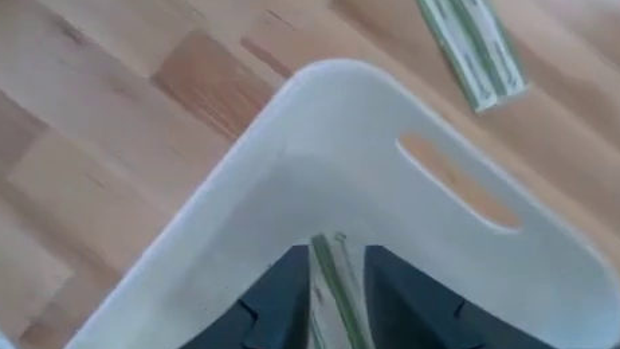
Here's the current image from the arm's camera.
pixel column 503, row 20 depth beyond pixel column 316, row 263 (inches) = 2
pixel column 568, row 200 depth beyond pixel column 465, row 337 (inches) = 7
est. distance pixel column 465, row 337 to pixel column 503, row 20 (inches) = 9
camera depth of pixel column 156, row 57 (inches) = 8
